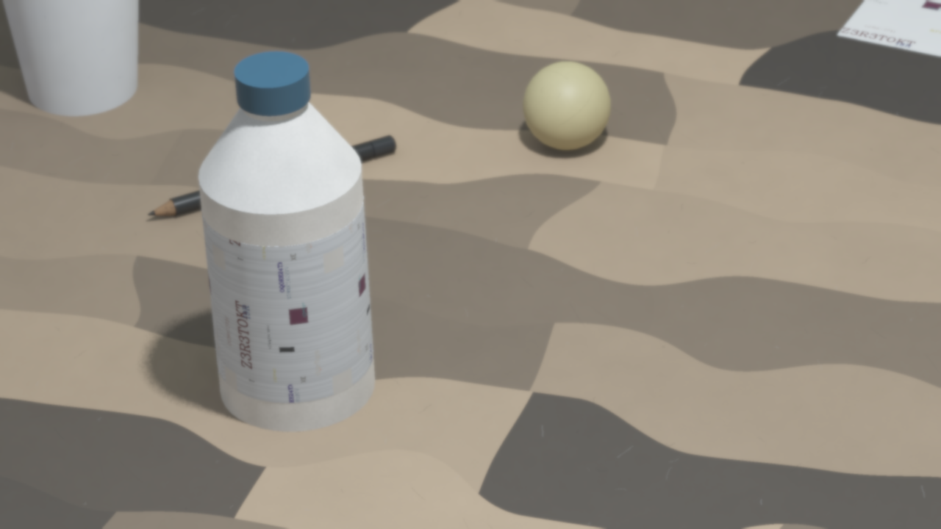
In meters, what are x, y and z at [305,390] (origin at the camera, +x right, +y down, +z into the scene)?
(-0.069, 0.053, 1.136)

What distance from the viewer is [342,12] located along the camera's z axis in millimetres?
1459

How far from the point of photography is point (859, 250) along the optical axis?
124.9 centimetres

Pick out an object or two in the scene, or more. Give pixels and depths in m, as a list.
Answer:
- ball [567,105]: 1.304 m

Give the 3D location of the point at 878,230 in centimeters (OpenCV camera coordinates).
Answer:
(19.0, -1.6, 126.3)

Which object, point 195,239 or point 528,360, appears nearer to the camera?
point 528,360

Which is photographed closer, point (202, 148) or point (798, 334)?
point (798, 334)

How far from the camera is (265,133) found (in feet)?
3.57

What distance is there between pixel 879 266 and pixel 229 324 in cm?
30.7

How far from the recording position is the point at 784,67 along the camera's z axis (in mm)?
1393

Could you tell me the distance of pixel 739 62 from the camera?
1.40 metres

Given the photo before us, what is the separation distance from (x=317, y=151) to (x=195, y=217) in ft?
0.69

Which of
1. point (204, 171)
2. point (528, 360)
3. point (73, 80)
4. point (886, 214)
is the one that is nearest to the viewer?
point (204, 171)

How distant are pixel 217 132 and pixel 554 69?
0.17 metres

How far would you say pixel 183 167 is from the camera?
52.35 inches

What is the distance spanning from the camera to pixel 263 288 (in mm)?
1108

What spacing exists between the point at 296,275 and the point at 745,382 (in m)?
0.20

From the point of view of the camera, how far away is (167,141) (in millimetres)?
1352
